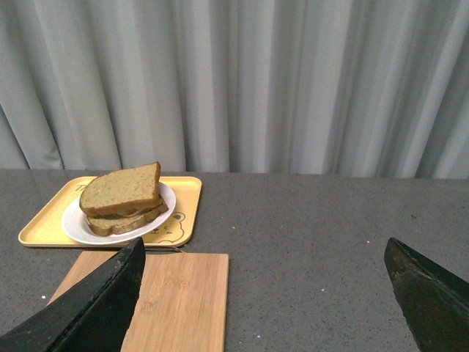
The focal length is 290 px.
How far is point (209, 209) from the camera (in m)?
0.594
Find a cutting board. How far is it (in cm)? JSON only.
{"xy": [179, 314], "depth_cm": 37.3}
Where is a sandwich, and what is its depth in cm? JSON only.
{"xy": [121, 201], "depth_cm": 49.0}
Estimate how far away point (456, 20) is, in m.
0.536
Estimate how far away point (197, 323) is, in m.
0.356
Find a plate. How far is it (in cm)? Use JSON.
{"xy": [75, 226], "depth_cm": 50.7}
